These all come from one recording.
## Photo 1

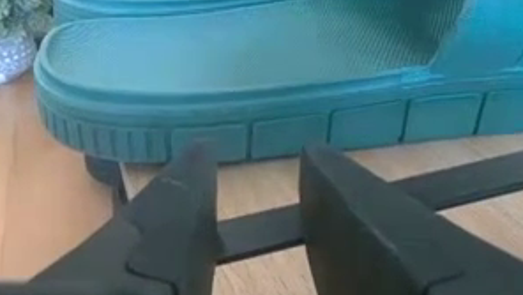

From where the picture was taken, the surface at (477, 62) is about eighteen centimetres away.
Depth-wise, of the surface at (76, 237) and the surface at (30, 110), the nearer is the surface at (76, 237).
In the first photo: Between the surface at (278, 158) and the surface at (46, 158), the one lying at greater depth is the surface at (46, 158).
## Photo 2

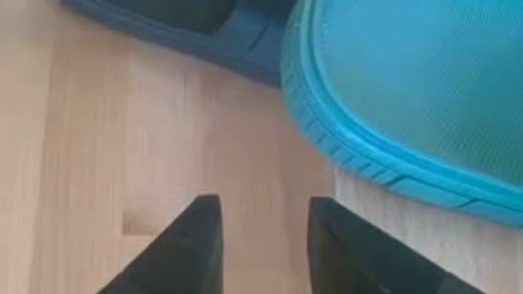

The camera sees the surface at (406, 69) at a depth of nineteen centimetres.
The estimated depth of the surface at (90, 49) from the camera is thirty-six centimetres.
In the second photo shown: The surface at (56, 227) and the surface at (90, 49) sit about twelve centimetres from each other.
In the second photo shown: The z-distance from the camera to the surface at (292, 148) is thirty-seven centimetres.
